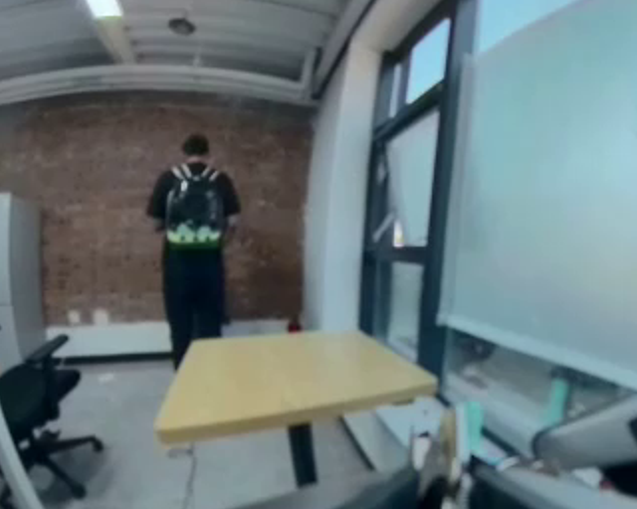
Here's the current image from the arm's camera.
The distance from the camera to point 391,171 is 2.15 m.
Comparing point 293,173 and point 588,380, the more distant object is point 293,173.
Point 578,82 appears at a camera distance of 0.68 m.
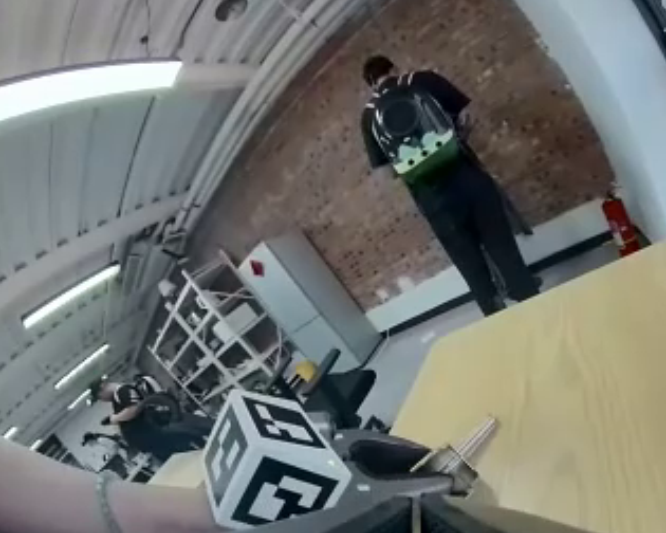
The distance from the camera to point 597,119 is 1.43 m.
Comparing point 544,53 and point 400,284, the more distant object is point 400,284.
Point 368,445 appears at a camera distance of 0.25 m.
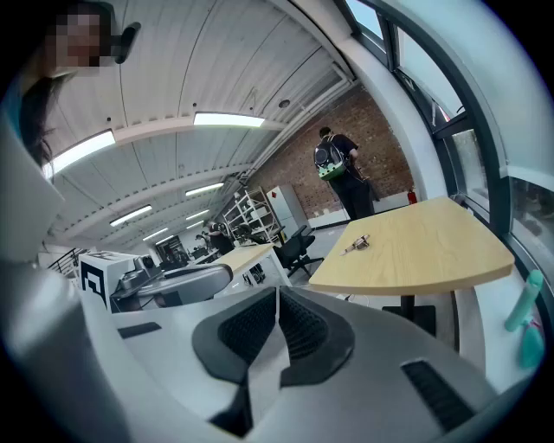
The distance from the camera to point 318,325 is 0.07 m.
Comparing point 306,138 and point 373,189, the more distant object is point 306,138.
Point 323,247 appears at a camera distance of 2.35 m.
